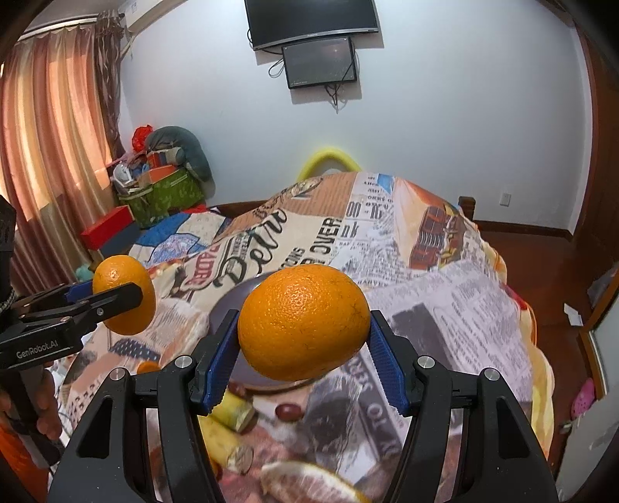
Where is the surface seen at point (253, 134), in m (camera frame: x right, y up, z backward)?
(-0.314, 0.798, -1.400)

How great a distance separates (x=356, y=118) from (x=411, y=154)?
38.9 cm

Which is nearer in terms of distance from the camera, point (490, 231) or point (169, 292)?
point (169, 292)

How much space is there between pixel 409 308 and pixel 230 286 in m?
0.277

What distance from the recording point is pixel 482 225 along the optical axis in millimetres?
1342

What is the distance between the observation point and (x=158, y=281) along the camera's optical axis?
0.427 metres

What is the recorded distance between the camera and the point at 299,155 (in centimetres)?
142.8

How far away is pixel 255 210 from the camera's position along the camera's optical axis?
0.700m

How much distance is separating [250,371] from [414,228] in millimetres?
413

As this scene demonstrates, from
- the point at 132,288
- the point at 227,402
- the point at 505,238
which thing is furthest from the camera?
the point at 505,238

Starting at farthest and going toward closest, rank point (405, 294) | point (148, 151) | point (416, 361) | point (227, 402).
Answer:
point (148, 151)
point (405, 294)
point (227, 402)
point (416, 361)

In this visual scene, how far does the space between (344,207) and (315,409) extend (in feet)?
1.499

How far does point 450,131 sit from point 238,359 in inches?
59.99

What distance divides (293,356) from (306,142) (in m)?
1.480

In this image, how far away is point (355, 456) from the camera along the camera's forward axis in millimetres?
154

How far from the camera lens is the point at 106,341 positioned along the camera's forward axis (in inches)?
12.19

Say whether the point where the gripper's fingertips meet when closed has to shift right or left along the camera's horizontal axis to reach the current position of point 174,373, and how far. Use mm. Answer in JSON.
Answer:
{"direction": "left", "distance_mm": 43}

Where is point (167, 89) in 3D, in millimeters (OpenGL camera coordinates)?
(-1021, 1274, -1268)

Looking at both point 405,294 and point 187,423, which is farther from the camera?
point 405,294

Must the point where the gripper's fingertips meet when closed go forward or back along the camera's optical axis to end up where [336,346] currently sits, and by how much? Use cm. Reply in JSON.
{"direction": "back", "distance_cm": 4.4}

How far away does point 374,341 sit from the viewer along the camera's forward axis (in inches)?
3.76

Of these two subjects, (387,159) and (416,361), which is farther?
(387,159)

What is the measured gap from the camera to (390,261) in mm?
385

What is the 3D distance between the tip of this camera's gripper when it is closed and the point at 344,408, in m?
0.137

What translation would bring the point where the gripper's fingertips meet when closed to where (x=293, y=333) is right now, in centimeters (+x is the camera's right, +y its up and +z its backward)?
(-0.4, 0.9, 4.6)

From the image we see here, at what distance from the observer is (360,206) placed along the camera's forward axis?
1.826ft

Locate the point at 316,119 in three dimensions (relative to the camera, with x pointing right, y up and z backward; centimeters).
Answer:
(8.4, 82.1, -126.2)
